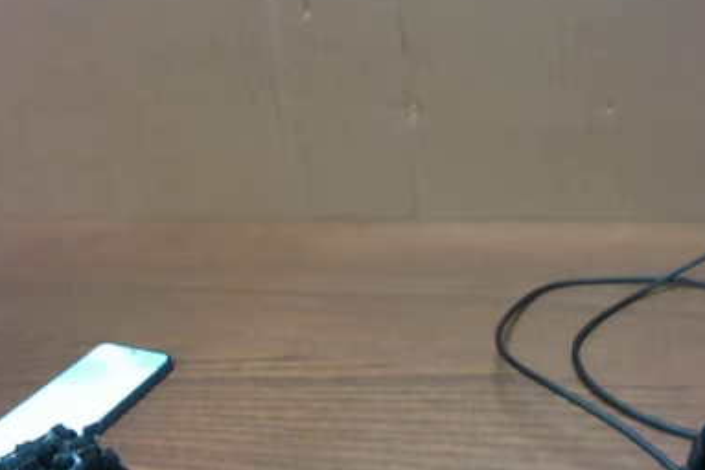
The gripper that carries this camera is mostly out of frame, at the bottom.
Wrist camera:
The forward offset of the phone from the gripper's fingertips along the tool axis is 10.2 inches.
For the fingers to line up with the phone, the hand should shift 8.4 inches to the left.
